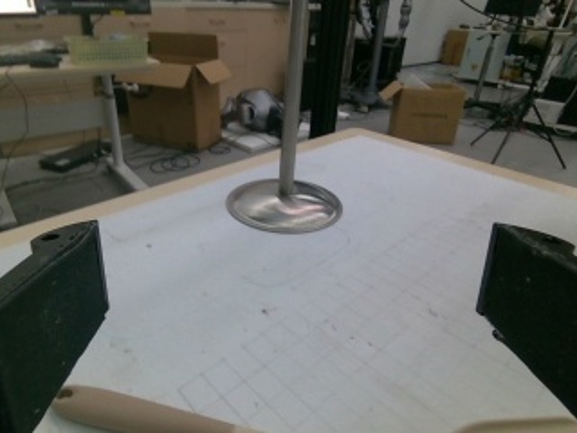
the slim handle at x=132, y=414 depth (from camera): 9.1 inches
the spot at pixel x=11, y=128 distance to camera: 65.0 inches
the spot at pixel x=574, y=103 camera depth: 123.9 inches
